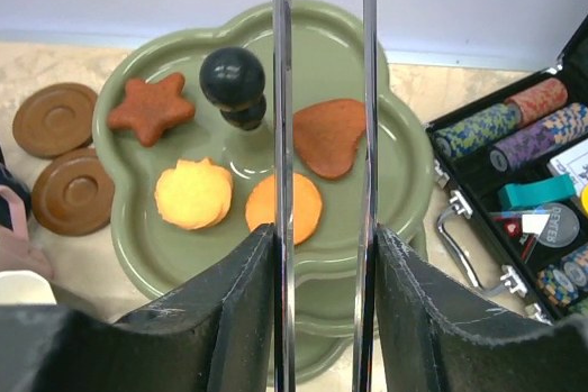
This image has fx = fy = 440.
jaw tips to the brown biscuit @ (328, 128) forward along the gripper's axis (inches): 4
